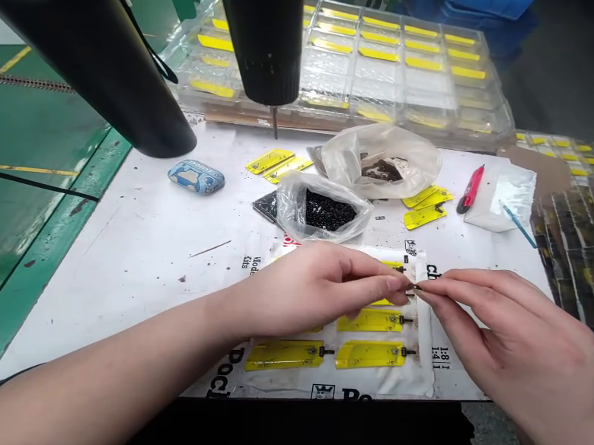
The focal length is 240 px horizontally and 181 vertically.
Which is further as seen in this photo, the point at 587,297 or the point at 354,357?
the point at 587,297

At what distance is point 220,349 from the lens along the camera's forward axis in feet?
0.56

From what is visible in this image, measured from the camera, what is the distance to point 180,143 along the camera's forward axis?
348 mm

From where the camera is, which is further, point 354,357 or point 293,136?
point 293,136

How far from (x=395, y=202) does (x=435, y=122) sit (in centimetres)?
19.4

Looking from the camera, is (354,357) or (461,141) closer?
(354,357)

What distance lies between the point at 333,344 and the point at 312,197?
235 mm

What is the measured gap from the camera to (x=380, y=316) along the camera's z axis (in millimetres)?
271

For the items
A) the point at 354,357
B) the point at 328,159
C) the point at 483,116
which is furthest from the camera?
the point at 483,116

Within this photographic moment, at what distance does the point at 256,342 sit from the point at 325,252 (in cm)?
16.8

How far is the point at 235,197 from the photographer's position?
1.093 feet

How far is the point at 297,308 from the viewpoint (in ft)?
0.52

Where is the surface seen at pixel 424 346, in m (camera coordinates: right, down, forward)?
(0.146, 0.188, 0.258)

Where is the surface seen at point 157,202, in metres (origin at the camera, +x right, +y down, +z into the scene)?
(-0.175, -0.034, 0.325)

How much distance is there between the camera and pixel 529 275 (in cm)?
29.9

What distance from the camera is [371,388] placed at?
0.24 meters

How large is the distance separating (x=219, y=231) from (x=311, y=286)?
187 mm

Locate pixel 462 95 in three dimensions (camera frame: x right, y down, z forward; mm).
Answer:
(312, -316, 420)

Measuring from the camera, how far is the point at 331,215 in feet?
1.05

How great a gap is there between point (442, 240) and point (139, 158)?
44.5 cm

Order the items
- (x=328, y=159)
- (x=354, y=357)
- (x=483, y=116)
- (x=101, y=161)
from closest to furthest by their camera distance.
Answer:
(x=354, y=357) < (x=328, y=159) < (x=101, y=161) < (x=483, y=116)

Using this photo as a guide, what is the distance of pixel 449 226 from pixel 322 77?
0.36 m

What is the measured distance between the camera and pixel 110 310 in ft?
0.89
